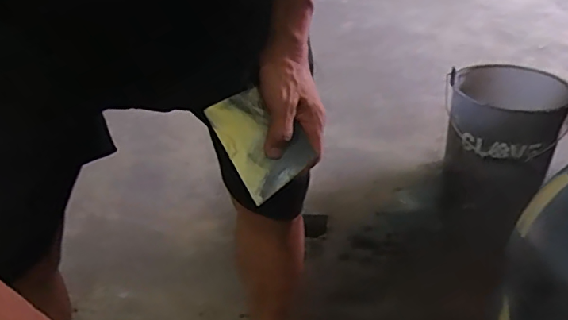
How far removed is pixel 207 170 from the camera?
4.839 feet

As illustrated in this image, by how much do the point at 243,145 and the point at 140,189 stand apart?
3.160 ft

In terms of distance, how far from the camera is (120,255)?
1213 millimetres

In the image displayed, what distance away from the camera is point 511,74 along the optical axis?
1.352m

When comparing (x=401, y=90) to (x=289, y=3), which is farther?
(x=401, y=90)

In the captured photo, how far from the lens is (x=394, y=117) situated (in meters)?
1.945

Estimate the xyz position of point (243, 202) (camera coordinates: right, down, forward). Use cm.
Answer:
(-5.3, 5.4, 64.5)

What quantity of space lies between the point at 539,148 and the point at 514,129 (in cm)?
7.7

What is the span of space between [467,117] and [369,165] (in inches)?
14.01

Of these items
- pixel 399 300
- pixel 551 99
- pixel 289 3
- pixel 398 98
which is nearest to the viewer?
pixel 289 3

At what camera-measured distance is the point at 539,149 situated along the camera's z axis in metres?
1.218

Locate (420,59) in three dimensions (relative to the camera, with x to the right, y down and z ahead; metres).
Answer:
(0.668, -0.492, 2.423)

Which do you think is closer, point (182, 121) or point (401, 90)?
point (182, 121)

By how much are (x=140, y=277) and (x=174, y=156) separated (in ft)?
1.602

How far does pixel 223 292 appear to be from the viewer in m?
1.106

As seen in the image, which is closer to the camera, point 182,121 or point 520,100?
point 520,100

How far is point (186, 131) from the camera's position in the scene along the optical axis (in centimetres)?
161.4

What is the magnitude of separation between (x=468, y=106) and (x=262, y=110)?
900mm

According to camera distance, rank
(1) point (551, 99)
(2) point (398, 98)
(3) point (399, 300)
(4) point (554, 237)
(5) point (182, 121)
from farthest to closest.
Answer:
1. (2) point (398, 98)
2. (5) point (182, 121)
3. (1) point (551, 99)
4. (3) point (399, 300)
5. (4) point (554, 237)

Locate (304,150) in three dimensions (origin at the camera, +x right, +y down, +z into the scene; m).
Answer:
(0.023, -0.011, 0.557)

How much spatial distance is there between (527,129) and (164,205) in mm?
975

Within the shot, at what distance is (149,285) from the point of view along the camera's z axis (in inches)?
44.23

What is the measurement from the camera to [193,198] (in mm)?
1397
